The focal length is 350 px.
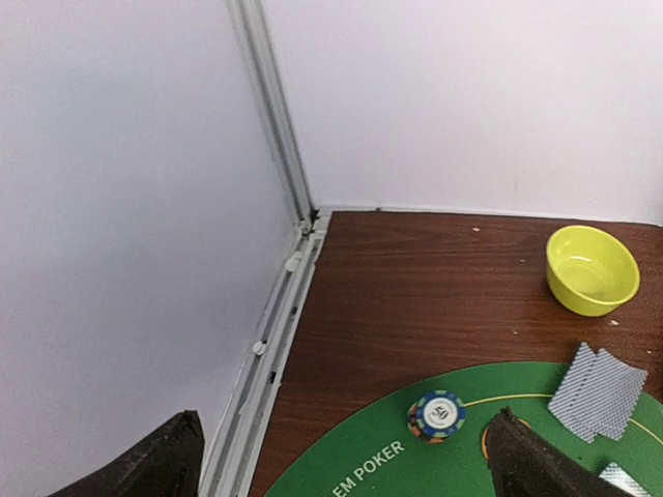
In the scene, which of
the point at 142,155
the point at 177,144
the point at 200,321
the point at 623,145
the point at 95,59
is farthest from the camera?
the point at 623,145

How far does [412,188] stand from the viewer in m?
0.473

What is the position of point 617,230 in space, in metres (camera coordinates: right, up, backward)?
(0.399, 0.041, -0.393)

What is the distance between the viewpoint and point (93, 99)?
0.170 meters

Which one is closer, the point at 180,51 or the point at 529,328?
the point at 180,51

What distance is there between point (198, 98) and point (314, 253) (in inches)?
9.77

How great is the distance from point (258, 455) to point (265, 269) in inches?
9.36

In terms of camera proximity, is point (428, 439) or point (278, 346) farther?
point (278, 346)

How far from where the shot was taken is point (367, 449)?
266mm

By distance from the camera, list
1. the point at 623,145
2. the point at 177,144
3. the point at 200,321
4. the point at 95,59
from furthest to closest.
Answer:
the point at 623,145
the point at 200,321
the point at 177,144
the point at 95,59

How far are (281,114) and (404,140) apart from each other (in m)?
0.162

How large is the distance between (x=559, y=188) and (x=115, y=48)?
51.7 centimetres

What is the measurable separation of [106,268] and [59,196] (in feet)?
0.203

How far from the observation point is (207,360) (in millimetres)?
323

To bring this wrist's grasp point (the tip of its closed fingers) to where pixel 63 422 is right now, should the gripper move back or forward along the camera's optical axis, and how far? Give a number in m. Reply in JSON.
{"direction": "forward", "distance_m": 0.063}

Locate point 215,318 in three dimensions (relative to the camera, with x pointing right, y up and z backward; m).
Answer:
(-0.128, -0.061, -0.338)

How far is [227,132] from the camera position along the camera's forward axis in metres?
0.336

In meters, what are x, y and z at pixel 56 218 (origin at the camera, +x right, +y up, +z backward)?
(-0.169, 0.023, -0.158)

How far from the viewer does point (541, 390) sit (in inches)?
10.71

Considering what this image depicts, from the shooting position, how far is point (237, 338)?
0.379 m

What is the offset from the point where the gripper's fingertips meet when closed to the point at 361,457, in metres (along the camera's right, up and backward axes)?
(0.016, -0.116, -0.169)

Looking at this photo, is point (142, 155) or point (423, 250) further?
point (423, 250)

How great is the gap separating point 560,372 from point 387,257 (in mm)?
239

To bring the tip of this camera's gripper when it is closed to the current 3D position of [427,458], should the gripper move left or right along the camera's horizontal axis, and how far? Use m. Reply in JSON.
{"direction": "right", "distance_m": 0.071}

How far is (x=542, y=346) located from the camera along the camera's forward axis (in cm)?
30.5

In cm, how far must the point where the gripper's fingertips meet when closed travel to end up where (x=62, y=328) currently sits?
18.6

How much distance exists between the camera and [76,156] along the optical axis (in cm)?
16.6
